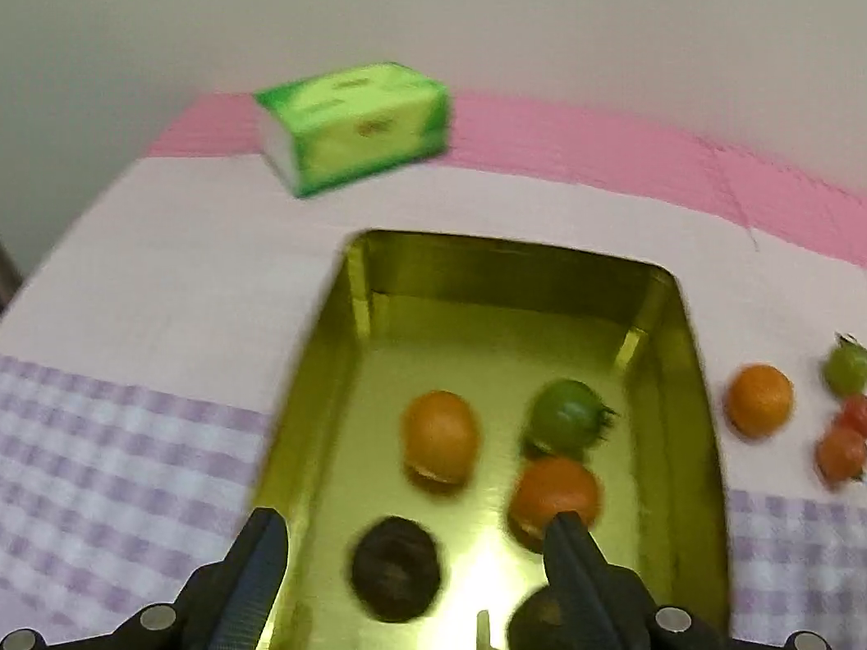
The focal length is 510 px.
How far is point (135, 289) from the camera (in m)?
0.303
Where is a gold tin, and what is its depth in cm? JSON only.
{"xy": [321, 396], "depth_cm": 23.6}
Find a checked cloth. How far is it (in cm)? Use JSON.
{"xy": [99, 478], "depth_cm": 22.4}
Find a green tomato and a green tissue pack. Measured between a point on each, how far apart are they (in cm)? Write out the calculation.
Green tomato: at (567, 413), depth ≈ 20.9 cm
Green tissue pack: at (354, 138), depth ≈ 33.3 cm
Offset in the image plane ≈ 21.9 cm
Depth offset = 33.3 - 20.9 = 12.4 cm
Distance = √(offset in the image plane² + depth offset²) = √(21.9² + 12.4²) = 25.2 cm
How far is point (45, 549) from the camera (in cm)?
20.0
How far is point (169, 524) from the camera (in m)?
0.212
